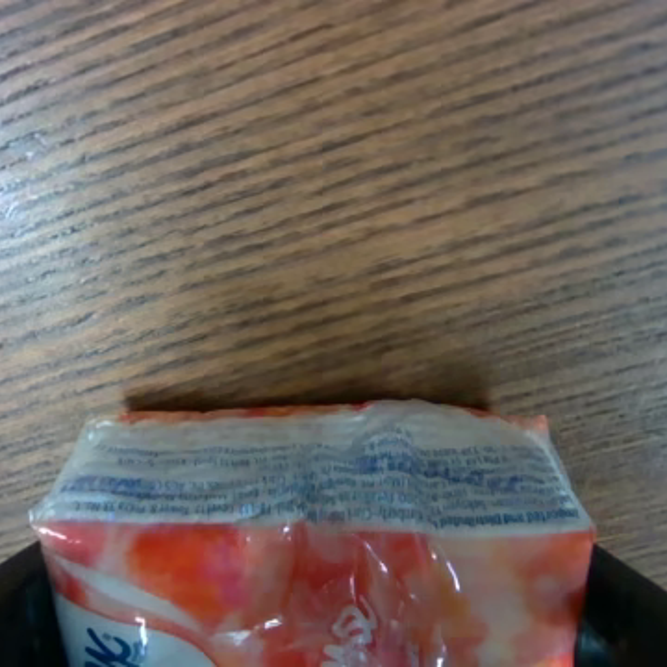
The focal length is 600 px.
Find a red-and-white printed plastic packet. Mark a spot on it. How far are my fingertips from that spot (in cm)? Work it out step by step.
Where the fingertips would meet: pixel (315, 552), depth ≈ 9.5 cm
Red-and-white printed plastic packet: pixel (345, 536), depth ≈ 7.2 cm
Forward = object depth − fingertip depth = 7.2 − 9.5 = -2.3 cm
Right of the fingertips ≈ 0.4 cm
Down from the fingertips ≈ -1.0 cm
Total distance = √(forward² + right² + down²) = √((-2.3)² + 0.4² + (-1.0)²) = 2.5 cm
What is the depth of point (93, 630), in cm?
7.6
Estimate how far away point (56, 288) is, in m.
0.096
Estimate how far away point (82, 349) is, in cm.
9.9
